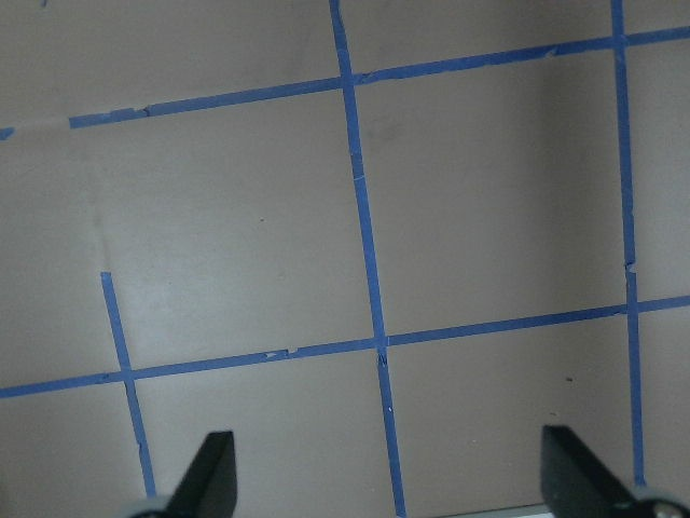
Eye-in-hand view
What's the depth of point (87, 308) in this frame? About 47.3 cm from the camera.
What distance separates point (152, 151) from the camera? Roughly 44.9 cm from the viewpoint.
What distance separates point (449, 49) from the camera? That's 43.4 cm.
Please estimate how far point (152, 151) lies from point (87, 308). approx 16.1 cm
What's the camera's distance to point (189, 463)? I'd estimate 49.9 cm.
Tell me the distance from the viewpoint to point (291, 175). Its depth is about 45.2 cm.
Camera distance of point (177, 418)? Approximately 49.1 cm.
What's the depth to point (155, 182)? That's 45.4 cm.
